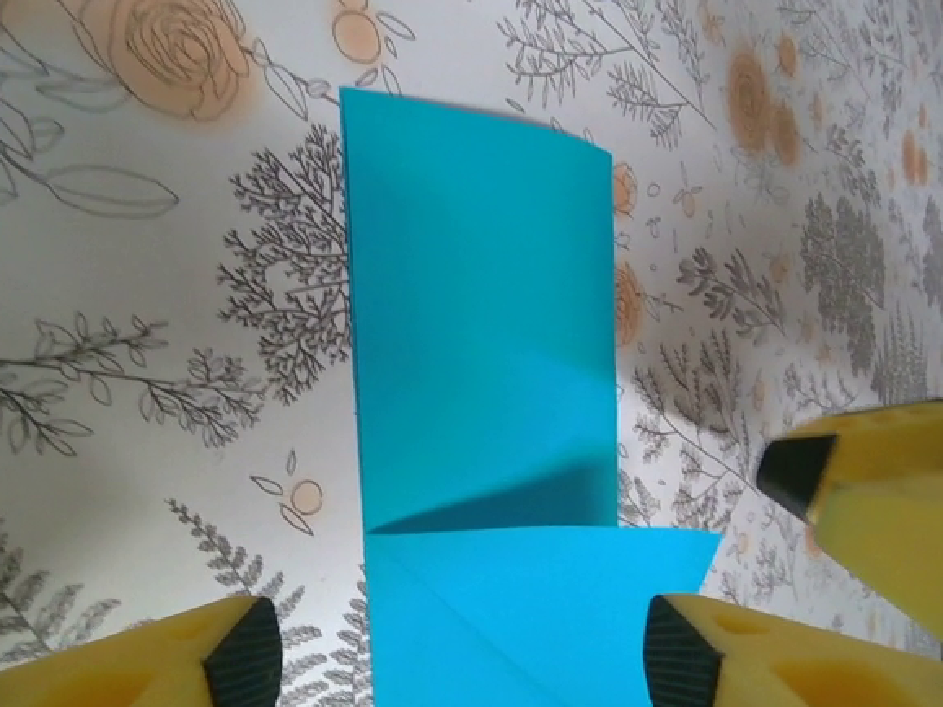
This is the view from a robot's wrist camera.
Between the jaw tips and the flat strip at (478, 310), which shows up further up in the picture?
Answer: The flat strip at (478, 310).
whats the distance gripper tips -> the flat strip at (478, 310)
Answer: About 9.2 centimeters.
